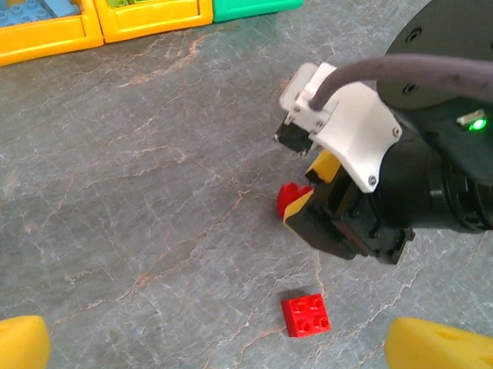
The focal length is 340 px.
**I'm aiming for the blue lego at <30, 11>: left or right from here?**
left

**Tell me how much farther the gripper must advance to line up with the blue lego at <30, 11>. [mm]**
313 millimetres

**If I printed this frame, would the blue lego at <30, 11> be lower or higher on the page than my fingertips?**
higher

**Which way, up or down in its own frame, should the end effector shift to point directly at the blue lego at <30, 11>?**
up

